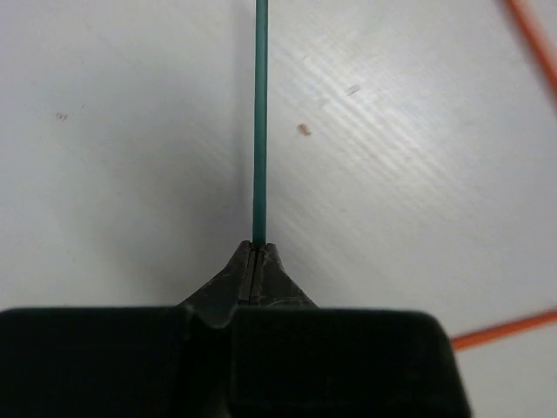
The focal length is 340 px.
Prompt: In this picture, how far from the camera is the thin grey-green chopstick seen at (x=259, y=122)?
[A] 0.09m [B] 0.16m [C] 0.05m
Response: [B]

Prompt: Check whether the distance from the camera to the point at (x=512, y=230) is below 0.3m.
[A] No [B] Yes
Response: [B]

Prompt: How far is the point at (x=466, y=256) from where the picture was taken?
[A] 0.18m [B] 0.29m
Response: [A]

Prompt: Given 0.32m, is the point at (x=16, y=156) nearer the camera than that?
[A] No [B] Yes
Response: [B]

